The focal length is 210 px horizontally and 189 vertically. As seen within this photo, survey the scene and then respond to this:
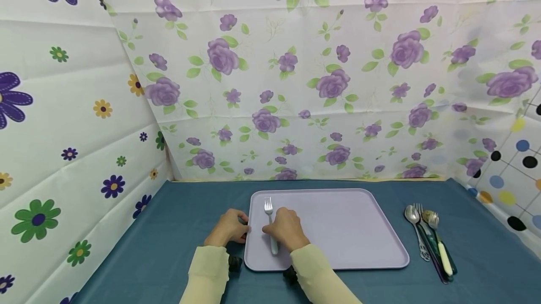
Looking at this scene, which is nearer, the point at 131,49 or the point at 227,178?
the point at 131,49

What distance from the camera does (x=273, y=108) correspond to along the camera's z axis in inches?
23.05

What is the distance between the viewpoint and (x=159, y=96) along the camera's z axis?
1.772 feet

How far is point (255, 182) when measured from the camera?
2.437 ft

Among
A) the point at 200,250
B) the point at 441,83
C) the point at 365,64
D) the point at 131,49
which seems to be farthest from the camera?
the point at 441,83

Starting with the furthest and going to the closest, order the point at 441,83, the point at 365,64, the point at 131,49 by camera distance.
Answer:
the point at 441,83 → the point at 365,64 → the point at 131,49

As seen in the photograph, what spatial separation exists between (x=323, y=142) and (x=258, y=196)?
27.8 cm

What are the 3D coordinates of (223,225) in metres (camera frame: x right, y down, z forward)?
(-0.105, 0.175, 0.447)

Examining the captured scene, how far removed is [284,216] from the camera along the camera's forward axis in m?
0.48

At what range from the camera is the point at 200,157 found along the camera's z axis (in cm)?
68.9

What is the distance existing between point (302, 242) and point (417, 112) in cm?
51.9

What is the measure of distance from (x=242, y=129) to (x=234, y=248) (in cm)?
35.6

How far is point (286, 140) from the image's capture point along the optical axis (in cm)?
65.2

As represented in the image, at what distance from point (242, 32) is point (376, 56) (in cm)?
32.8

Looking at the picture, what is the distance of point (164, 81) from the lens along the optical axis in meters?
0.52

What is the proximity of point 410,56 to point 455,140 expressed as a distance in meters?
0.35

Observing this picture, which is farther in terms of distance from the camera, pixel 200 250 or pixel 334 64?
pixel 334 64

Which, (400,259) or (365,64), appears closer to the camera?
(400,259)

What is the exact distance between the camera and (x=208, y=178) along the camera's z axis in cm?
74.1

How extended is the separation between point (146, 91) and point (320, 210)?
58.6 cm

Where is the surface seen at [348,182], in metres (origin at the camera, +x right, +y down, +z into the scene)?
(0.266, 0.117, 0.724)

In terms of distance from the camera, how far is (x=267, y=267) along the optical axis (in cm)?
46.8

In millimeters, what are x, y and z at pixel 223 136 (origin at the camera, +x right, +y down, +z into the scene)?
(-148, -55, 638)
